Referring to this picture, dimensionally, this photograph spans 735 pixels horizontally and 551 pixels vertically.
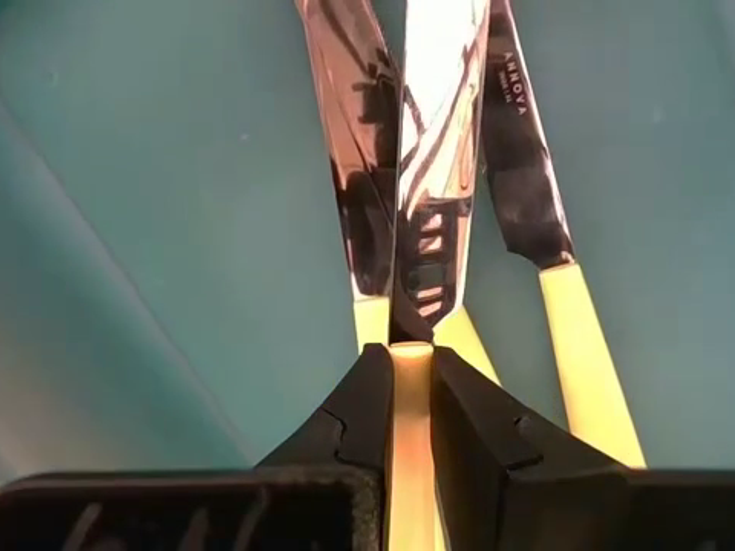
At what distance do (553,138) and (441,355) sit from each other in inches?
2.54

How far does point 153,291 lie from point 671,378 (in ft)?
0.52

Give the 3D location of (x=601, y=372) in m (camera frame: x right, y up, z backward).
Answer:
(0.066, -0.027, -0.140)

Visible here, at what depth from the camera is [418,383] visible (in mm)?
97

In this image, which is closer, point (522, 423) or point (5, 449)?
point (522, 423)

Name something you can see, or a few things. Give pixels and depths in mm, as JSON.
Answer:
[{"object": "yellow knife", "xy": [409, 381], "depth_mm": 97}]

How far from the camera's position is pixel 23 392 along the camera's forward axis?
18.1 cm

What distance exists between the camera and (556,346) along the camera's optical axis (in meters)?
0.14

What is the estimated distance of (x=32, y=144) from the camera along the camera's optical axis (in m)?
0.14

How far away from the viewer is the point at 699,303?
0.13 metres

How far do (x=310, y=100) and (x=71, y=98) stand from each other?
69mm

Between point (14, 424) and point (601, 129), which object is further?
point (14, 424)

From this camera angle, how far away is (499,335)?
14.4 cm

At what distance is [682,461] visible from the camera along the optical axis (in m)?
0.15

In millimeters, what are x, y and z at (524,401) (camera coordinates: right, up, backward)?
(48, -38, -150)

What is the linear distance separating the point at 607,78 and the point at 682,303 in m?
0.06

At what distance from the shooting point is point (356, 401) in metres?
0.08

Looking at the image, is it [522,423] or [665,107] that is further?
[665,107]
